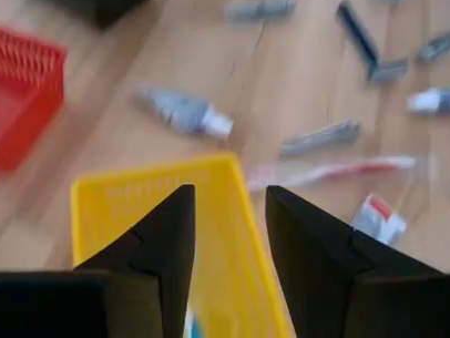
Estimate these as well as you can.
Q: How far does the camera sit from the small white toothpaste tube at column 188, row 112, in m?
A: 0.315
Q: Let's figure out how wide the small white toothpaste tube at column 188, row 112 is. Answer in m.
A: 0.032
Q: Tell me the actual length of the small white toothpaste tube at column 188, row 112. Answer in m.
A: 0.092
